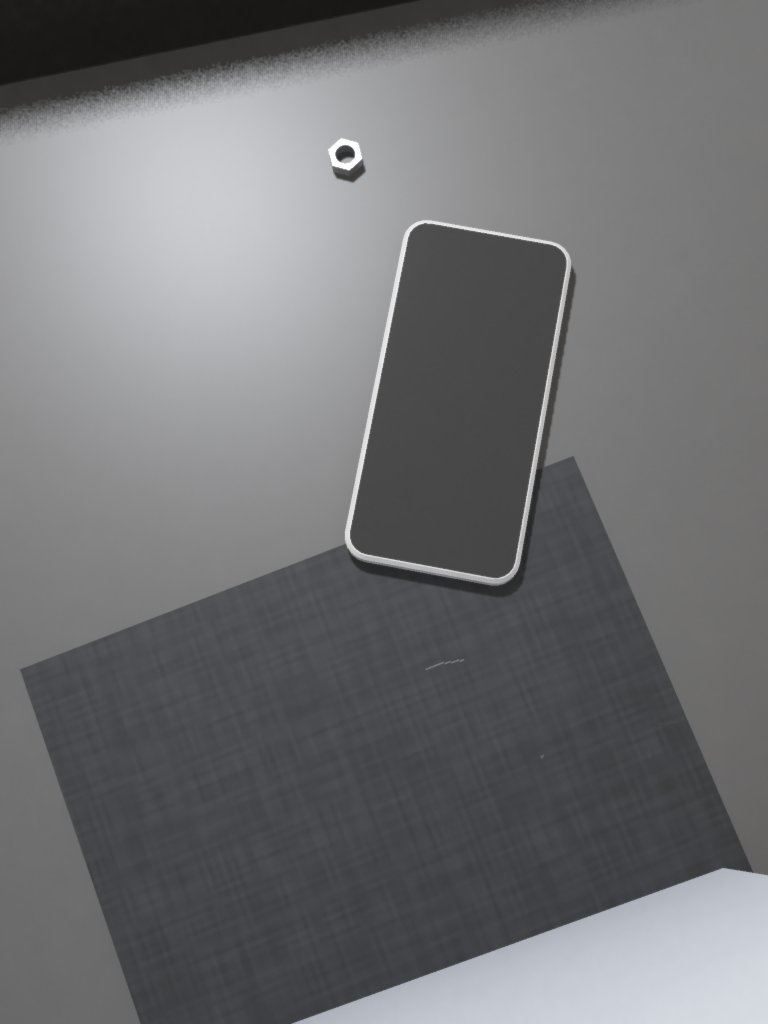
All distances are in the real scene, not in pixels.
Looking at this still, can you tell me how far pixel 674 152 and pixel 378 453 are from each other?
186 millimetres

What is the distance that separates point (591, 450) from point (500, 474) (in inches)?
1.63

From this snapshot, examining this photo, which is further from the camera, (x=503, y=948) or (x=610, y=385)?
(x=610, y=385)

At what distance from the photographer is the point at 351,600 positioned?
0.58 meters

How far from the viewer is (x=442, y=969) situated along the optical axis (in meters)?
0.56

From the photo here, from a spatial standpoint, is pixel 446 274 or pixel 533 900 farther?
pixel 446 274

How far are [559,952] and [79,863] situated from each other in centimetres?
19.4

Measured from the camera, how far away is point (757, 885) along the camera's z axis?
481 millimetres

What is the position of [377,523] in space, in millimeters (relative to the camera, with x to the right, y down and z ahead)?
(-3, 5, 583)

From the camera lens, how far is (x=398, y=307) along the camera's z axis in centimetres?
60.2

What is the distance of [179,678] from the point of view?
57.9 cm

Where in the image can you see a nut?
(341, 148)

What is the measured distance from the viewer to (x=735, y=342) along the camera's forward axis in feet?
1.99

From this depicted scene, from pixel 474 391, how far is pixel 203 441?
11.4cm

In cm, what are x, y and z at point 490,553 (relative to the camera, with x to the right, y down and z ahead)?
(4.3, 1.7, 58.0)

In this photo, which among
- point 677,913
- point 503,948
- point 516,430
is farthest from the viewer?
point 516,430

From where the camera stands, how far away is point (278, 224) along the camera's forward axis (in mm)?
619

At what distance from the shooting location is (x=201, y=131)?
0.63 m
